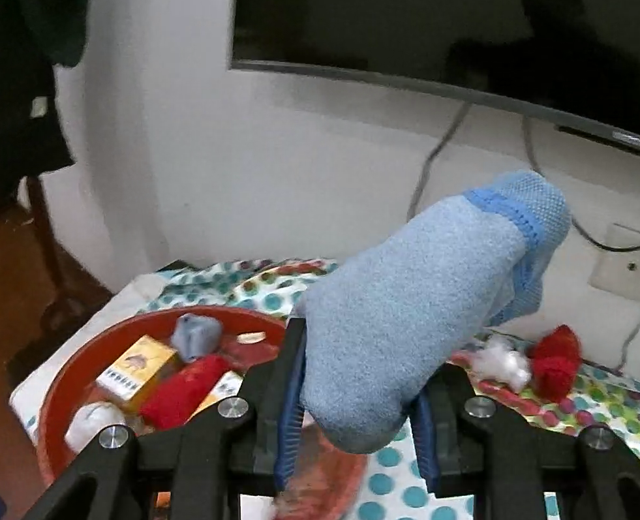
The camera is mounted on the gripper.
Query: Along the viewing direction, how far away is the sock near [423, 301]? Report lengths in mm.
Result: 91
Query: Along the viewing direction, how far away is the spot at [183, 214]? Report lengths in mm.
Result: 844
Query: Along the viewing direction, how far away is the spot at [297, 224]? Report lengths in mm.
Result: 659
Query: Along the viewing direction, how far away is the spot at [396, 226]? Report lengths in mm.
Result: 552
